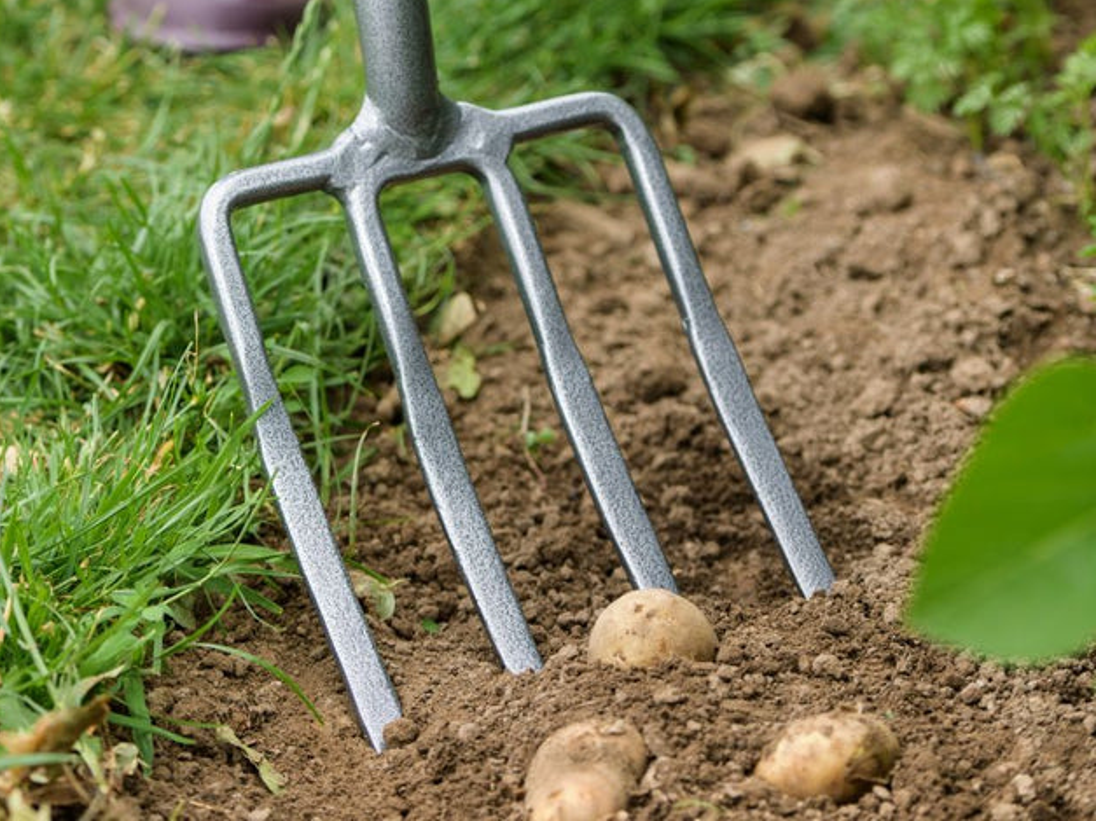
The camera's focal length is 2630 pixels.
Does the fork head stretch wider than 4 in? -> yes
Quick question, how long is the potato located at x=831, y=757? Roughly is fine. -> about 2 in
